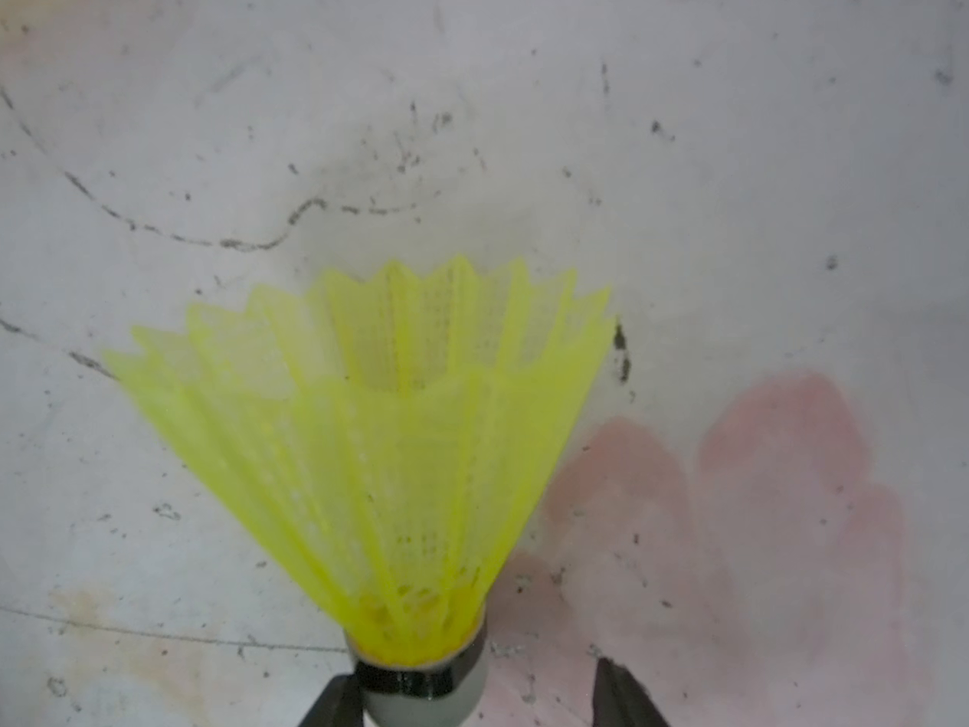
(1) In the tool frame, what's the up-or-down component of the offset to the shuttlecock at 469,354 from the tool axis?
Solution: 2.0 in up
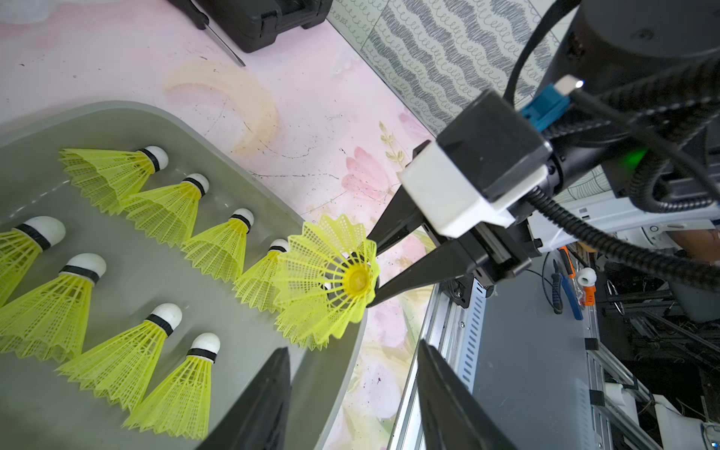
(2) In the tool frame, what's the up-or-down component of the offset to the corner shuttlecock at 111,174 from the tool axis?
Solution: 0.7 in up
